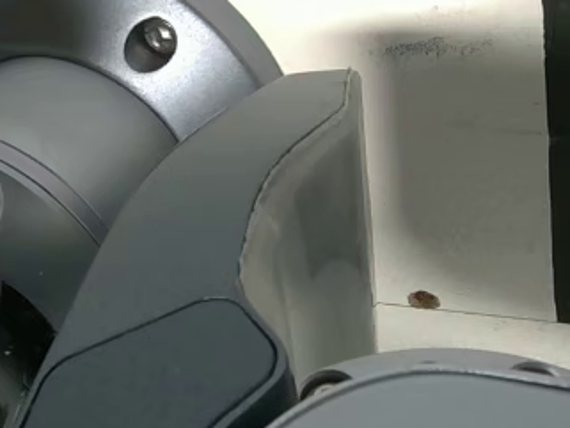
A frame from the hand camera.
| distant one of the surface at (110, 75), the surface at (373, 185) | The surface at (373, 185) |
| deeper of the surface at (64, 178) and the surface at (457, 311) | The surface at (457, 311) |
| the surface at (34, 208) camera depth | 6 inches |
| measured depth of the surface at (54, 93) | 6 inches |
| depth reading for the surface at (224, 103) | 7 inches |
